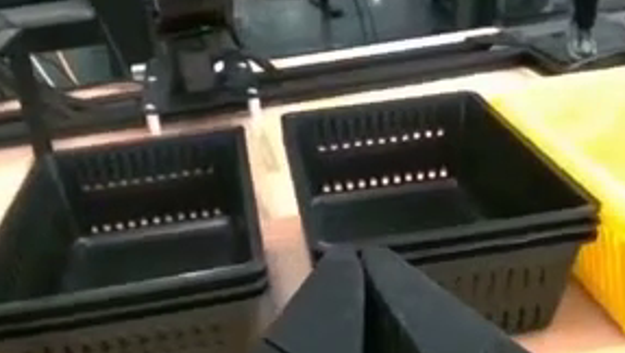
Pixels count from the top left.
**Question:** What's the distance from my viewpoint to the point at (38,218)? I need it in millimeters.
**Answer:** 343 millimeters

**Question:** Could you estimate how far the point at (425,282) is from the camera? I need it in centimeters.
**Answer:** 9.1 centimeters

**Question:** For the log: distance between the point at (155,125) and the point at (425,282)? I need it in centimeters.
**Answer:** 66.7 centimeters

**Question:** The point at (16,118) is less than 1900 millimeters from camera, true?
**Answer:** yep

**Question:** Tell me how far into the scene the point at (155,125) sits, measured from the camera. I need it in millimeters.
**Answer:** 730 millimeters

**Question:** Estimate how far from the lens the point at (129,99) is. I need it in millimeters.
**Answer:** 804 millimeters

